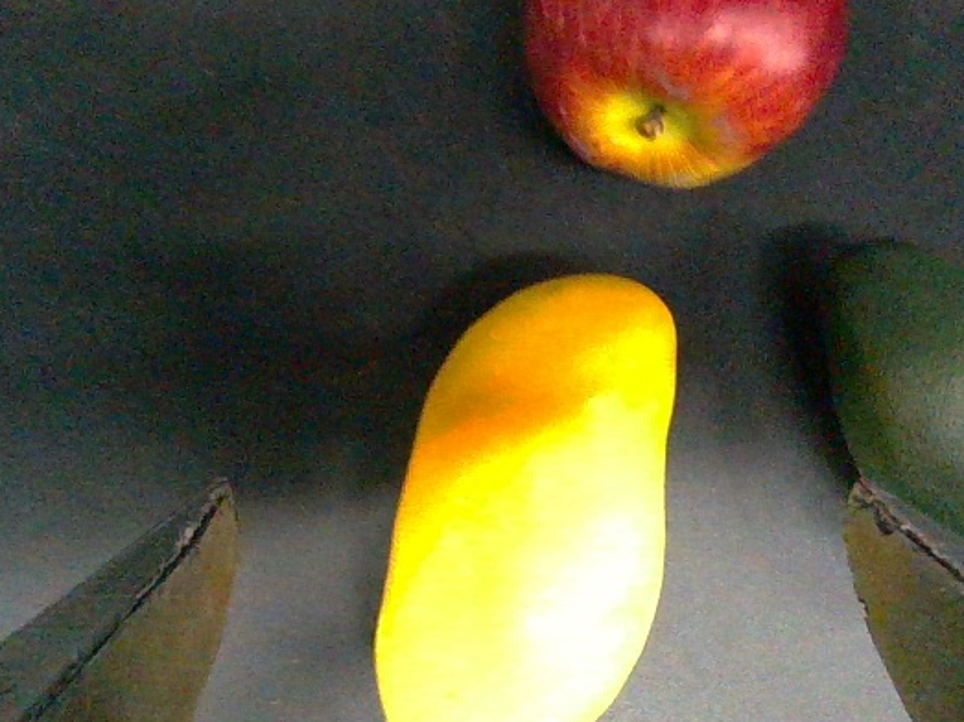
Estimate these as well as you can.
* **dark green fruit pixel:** x=946, y=391
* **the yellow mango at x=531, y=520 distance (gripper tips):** 3.9 cm
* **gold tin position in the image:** not in frame
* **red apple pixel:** x=688, y=23
